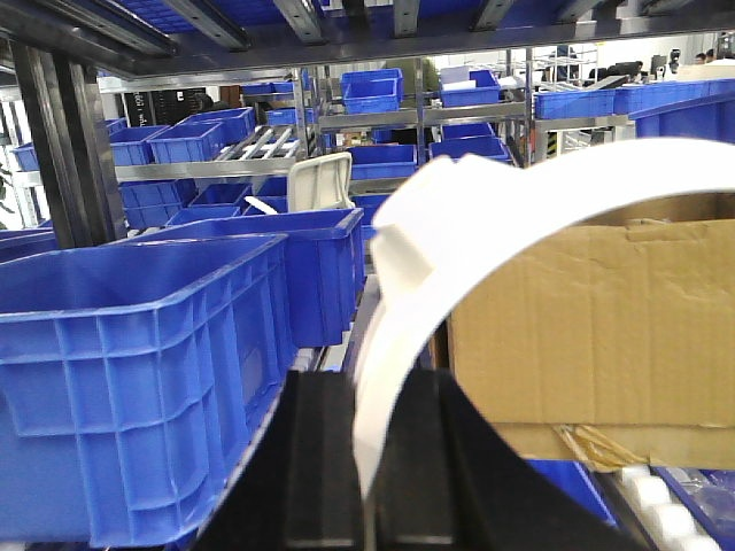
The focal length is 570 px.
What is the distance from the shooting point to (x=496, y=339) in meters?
0.450

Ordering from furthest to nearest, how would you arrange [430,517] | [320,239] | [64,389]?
[320,239]
[64,389]
[430,517]

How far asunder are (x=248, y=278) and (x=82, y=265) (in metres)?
0.356

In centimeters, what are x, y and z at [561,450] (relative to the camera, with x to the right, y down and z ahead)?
(15.9, 15.7, 46.9)

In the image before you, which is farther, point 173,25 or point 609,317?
point 173,25

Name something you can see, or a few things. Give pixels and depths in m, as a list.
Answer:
- brown cardboard box (597, 332): 0.437 m
- ribbed blue plastic crate (137, 344): 0.373 m

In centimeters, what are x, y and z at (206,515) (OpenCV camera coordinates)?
(-10.9, 17.8, 39.9)

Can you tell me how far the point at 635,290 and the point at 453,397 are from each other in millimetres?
373

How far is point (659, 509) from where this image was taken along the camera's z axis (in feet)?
1.378

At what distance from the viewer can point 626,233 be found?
1.368ft

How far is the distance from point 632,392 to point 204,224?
30.49 inches

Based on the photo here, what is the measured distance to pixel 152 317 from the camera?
1.225 ft

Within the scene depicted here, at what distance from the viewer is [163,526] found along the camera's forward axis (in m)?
0.394

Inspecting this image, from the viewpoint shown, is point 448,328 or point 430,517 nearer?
point 430,517

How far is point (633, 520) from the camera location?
0.431 meters

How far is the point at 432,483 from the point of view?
0.269 feet

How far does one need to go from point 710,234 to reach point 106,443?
1.470ft

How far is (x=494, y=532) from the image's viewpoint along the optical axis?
67mm
